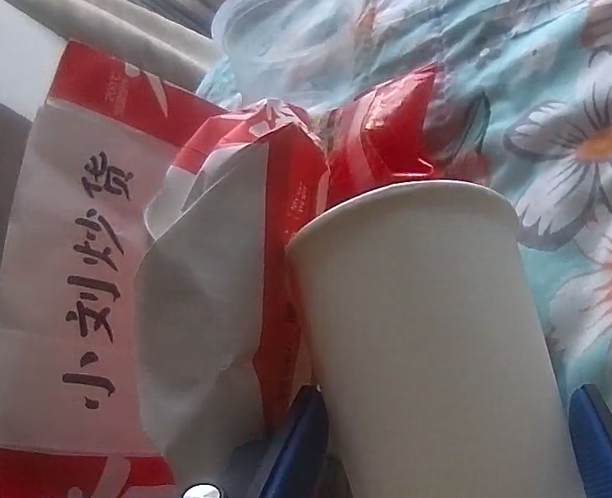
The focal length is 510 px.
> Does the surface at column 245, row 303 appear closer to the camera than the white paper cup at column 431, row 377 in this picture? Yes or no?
No
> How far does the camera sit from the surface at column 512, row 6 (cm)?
Around 18.5 centimetres
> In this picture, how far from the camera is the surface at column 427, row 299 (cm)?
Around 9.6 centimetres
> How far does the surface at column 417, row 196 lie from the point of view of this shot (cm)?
Around 10.1 centimetres
